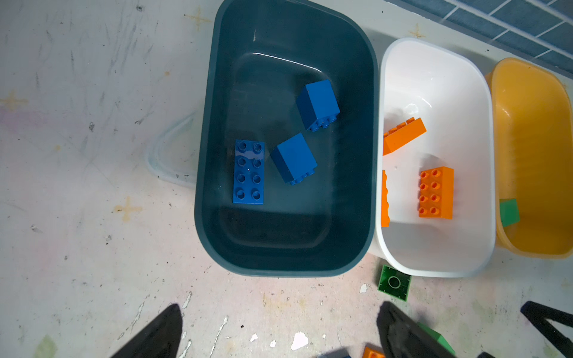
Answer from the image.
Taking the dark teal tub located at 283,45 as the reference point, is the white tub located at 432,85 to the right or to the left in the picture?
[A] left
[B] right
Answer: B
In this wrist-camera shot, is the small blue lego located at 291,155 to the right or the left of the white tub located at 432,85?
[A] left
[B] right
Answer: A
if the fingers only open to 5.7 cm, is the small blue block located at 249,151 too wide for them?
[A] Yes
[B] No
Answer: B
The small blue lego located at 291,155 is the goal: which vertical direction on screen gets the dark teal tub located at 283,45 there?
[A] down
[B] up
Answer: A
The white tub located at 432,85 is the target. Which way does the small blue block located at 249,151 have to move in the image to reach it, right or left?
[A] right
[B] left
Answer: A
